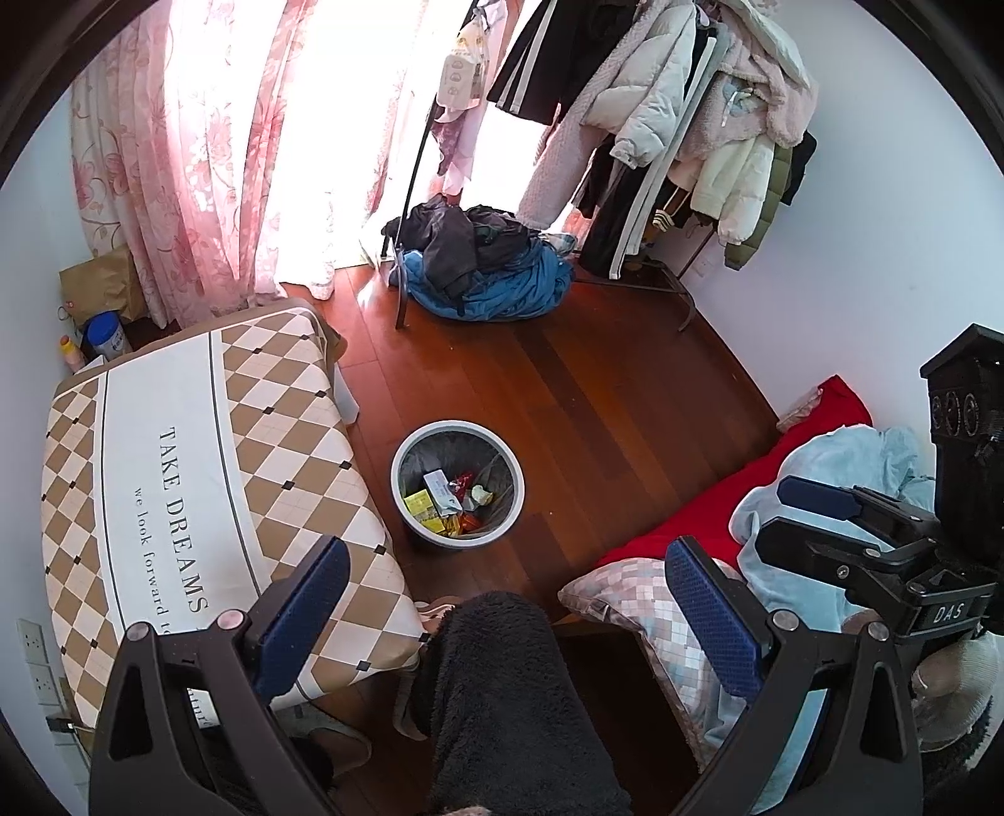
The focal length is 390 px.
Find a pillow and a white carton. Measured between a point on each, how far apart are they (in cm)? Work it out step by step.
Pillow: at (647, 603), depth ≈ 49.6 cm
White carton: at (440, 487), depth ≈ 82.4 cm
Offset in the image plane ≈ 37.1 cm
Depth offset = 82.4 - 49.6 = 32.8 cm
Straight-line distance = sqrt(offset in the image plane^2 + depth offset^2) = sqrt(37.1^2 + 32.8^2) = 49.5 cm
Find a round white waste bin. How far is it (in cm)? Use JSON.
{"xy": [459, 429], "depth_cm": 74.8}
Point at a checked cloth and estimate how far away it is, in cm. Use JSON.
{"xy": [189, 471], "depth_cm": 38.1}
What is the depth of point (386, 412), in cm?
102.1
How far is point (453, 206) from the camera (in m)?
1.101
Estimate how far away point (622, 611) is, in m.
0.517
